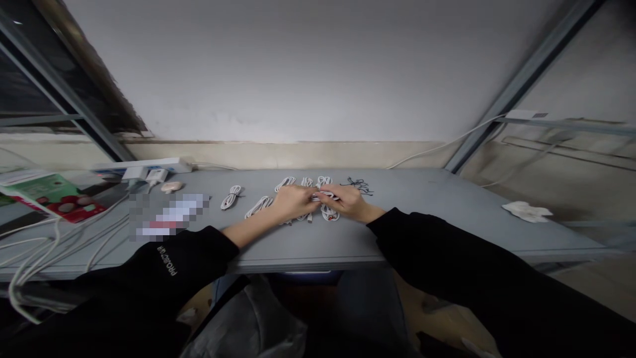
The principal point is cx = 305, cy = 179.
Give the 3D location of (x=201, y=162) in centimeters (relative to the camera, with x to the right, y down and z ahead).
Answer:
(-36.1, -7.8, 54.6)

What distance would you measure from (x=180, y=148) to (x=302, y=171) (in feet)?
1.356

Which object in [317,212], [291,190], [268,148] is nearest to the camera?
[291,190]

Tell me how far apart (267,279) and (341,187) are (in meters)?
0.439

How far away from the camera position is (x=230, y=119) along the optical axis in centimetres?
46.9

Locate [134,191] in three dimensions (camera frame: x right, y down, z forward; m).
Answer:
(-0.471, 0.043, 0.430)

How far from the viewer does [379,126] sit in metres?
0.515

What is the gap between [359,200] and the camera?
0.841ft

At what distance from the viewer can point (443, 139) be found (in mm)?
534

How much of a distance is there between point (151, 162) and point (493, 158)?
1192 millimetres

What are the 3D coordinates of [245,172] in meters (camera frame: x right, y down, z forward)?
(-0.211, -0.031, 0.554)

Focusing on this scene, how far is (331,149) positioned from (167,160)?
1.707 feet

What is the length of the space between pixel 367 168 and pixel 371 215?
0.361 metres

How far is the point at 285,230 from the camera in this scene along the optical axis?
311 millimetres

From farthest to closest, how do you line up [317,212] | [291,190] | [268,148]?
[268,148] > [317,212] > [291,190]

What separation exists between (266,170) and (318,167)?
7.65 inches

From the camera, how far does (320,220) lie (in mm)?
333

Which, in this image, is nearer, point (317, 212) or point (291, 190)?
point (291, 190)

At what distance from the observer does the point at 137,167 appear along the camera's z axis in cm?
45.3

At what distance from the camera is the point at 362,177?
1.696 ft

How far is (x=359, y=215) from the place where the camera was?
0.279 m

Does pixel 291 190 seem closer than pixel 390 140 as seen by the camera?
Yes
